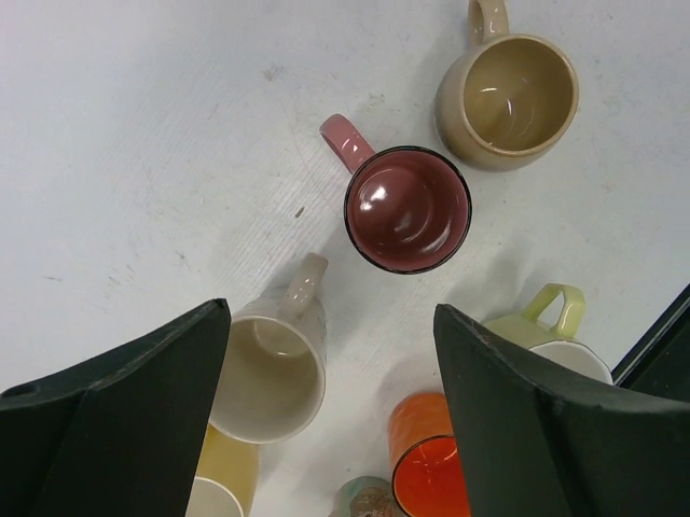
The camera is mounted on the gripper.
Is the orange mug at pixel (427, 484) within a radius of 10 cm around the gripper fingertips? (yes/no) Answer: No
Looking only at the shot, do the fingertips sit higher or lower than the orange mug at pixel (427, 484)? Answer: Higher
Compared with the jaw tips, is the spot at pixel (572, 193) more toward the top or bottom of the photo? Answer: Top
